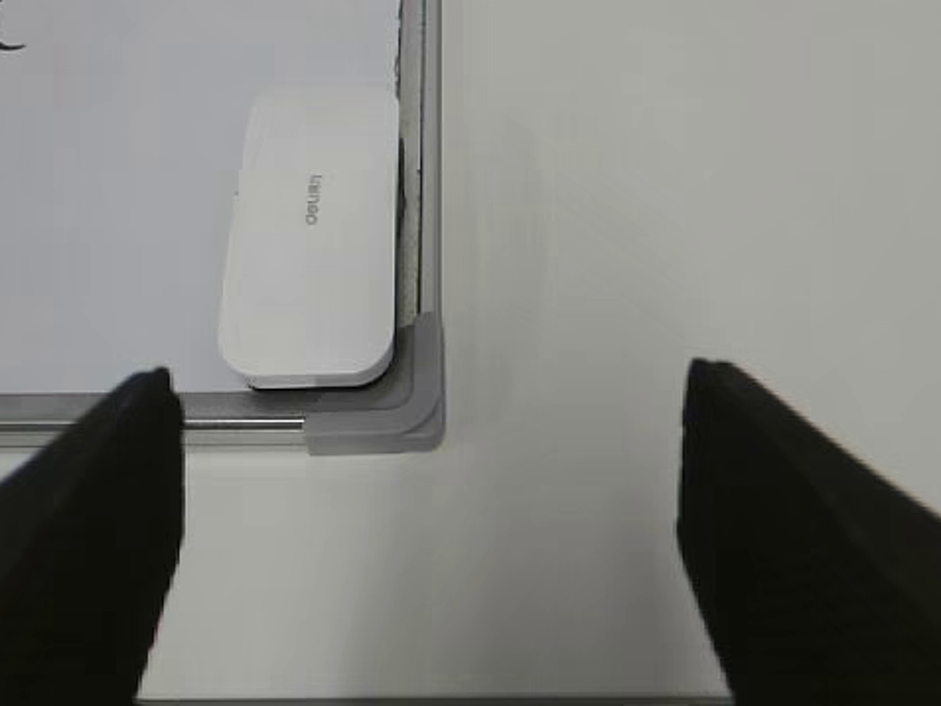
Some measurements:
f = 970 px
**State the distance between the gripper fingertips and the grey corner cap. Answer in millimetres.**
209 mm.

